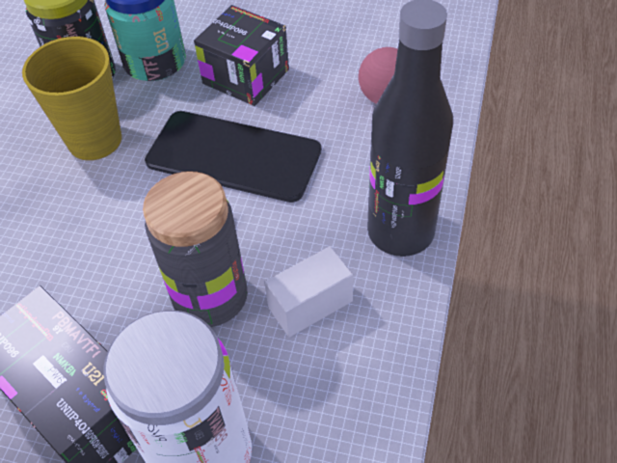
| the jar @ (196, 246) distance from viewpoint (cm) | 52 |
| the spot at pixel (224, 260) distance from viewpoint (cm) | 55 |
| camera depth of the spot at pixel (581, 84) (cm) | 185 |
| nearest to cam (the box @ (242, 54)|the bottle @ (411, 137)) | bottle |
